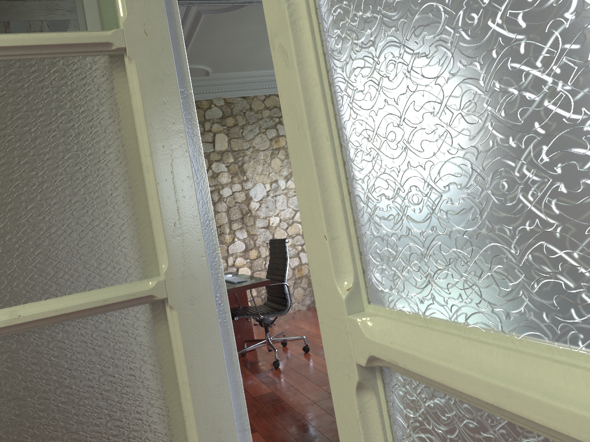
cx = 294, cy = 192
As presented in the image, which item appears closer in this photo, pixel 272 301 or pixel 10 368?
pixel 10 368

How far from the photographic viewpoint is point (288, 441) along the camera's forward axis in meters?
2.82

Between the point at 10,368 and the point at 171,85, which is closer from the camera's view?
the point at 10,368

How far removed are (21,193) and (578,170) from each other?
824 mm

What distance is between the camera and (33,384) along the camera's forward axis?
0.79 m

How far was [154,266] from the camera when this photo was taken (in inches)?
34.2

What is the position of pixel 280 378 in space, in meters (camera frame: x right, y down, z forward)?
(-0.11, 1.43, 3.91)

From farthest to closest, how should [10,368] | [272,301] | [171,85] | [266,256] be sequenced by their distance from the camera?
[266,256] → [272,301] → [171,85] → [10,368]

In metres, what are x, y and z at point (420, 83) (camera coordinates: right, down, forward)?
(0.06, -0.05, 0.25)

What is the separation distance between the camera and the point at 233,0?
3.51 meters

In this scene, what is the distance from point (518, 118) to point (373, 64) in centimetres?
11

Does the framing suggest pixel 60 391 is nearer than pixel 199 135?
Yes

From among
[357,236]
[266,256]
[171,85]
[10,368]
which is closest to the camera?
[357,236]

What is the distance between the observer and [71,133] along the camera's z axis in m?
0.84

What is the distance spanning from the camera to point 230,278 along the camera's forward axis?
463 centimetres

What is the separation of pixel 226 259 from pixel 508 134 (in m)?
6.09

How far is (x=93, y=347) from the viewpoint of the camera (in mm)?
822

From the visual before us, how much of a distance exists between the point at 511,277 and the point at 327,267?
16 cm

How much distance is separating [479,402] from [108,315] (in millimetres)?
722

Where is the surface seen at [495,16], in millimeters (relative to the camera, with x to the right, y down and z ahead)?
(79, -70, 202)

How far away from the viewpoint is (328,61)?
0.34 metres

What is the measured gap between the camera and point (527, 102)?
193 millimetres

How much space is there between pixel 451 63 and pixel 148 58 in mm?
748
